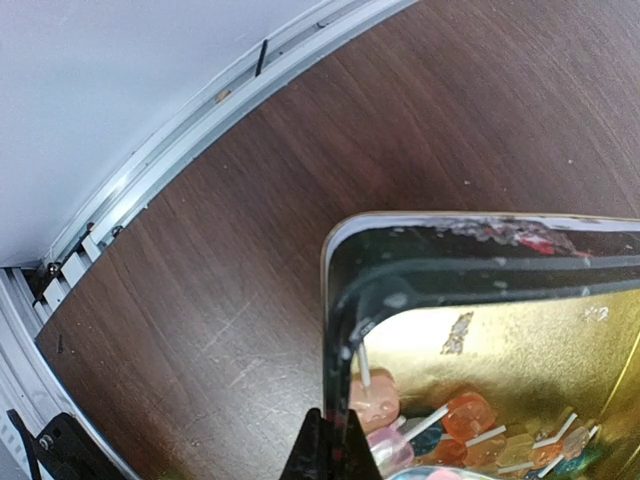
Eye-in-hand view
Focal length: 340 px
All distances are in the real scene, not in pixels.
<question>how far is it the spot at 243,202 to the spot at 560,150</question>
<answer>0.207 meters.</answer>
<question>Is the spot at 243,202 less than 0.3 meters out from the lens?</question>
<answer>Yep.</answer>
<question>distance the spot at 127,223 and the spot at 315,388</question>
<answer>0.149 meters.</answer>
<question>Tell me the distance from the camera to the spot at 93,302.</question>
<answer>0.179 meters.</answer>
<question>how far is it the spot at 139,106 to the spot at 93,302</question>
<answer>0.128 meters.</answer>
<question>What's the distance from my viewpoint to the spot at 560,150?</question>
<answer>0.183 meters.</answer>
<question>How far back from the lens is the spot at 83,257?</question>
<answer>0.192 meters.</answer>
